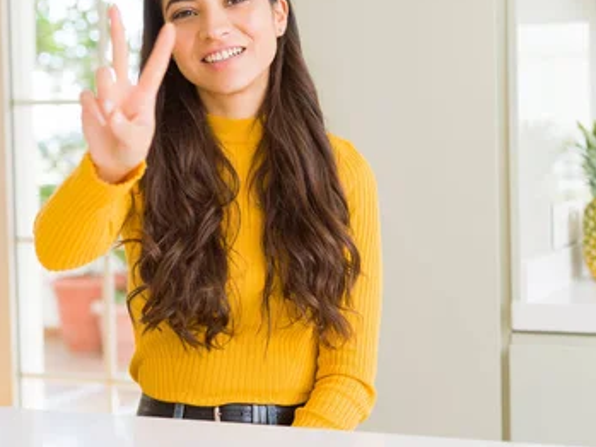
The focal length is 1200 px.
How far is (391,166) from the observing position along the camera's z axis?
2.48 meters

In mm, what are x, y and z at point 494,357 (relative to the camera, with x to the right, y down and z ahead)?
(399, 272, 2426)

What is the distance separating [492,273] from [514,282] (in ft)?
0.16

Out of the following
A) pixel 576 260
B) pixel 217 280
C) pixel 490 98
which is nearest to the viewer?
pixel 217 280

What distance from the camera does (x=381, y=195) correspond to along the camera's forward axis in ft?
8.14

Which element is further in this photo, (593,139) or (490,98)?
(593,139)

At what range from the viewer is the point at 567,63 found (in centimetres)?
284

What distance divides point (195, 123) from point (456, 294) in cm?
89

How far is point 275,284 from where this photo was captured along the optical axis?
1681 millimetres

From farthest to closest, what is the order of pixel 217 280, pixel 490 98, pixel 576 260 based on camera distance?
pixel 576 260
pixel 490 98
pixel 217 280

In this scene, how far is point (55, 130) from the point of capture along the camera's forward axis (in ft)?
30.6

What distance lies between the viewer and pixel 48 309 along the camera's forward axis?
9.96 meters

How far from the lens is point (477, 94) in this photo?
2.39m

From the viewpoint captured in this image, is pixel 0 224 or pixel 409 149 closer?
pixel 409 149

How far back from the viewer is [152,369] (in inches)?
66.9

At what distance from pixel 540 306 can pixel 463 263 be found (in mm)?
176

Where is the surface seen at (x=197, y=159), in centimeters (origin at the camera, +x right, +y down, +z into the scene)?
(-14, -9, 171)

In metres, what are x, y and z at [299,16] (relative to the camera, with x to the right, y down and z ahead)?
(0.00, -0.44, 2.53)

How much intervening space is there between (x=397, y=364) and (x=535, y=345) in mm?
290

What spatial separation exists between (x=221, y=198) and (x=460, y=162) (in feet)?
2.79

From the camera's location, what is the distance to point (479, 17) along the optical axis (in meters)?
2.38

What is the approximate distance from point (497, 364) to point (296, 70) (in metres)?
0.91
